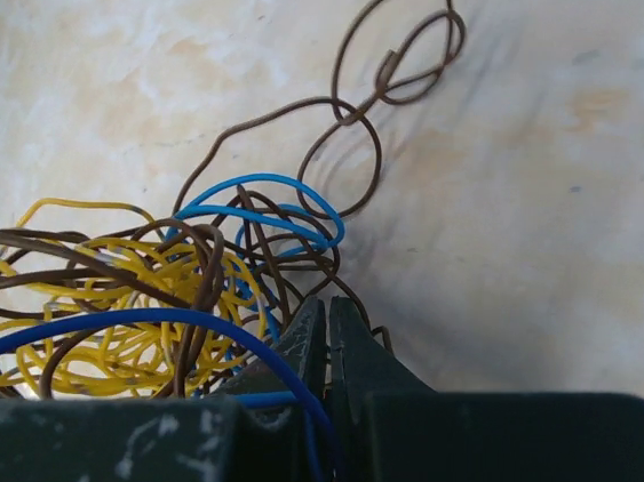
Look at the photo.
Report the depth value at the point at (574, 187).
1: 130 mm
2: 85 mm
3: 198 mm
1
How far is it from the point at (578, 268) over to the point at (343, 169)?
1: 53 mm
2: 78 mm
2
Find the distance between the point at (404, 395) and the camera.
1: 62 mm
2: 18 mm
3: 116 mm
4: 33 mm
4
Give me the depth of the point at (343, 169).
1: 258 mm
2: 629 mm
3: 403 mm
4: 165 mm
4
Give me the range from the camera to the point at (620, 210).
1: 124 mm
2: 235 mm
1
